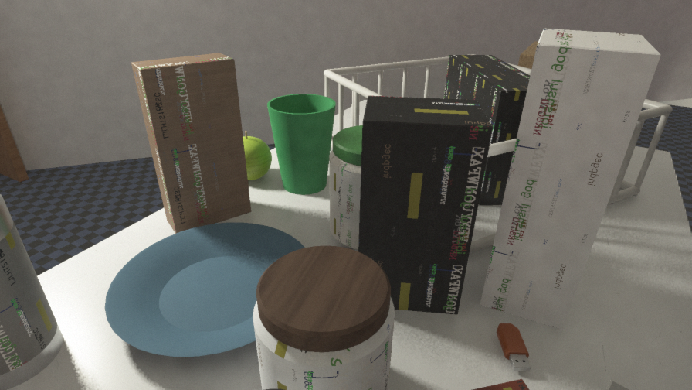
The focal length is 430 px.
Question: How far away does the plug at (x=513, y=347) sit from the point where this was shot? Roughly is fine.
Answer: 33 cm.

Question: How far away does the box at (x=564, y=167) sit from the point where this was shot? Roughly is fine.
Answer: 30 cm.

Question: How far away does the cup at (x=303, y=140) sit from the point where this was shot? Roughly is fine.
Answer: 51 cm.

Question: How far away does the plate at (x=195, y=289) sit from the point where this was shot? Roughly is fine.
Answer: 39 cm.

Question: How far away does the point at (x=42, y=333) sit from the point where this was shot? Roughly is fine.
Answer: 31 cm.

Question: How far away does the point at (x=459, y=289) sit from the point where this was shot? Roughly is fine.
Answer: 36 cm.

